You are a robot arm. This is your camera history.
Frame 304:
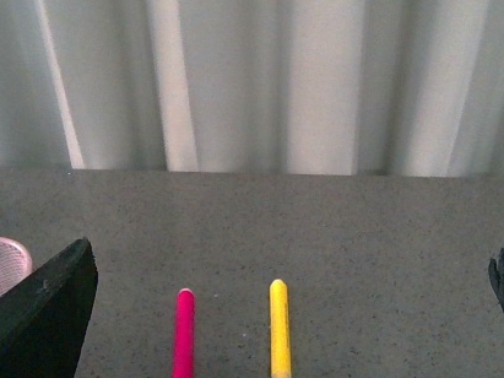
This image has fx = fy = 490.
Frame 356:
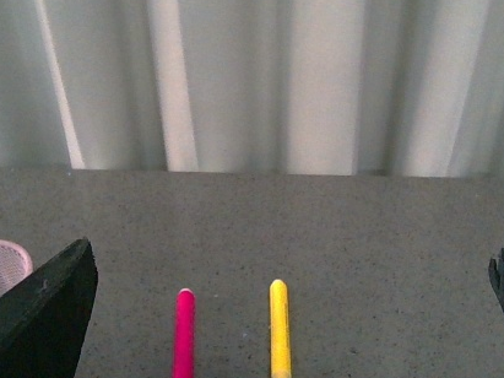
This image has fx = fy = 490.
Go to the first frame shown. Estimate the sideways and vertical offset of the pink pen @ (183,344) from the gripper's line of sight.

left 2.5 in, down 10.9 in

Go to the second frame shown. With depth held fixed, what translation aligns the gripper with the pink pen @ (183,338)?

left 2.5 in, down 10.9 in

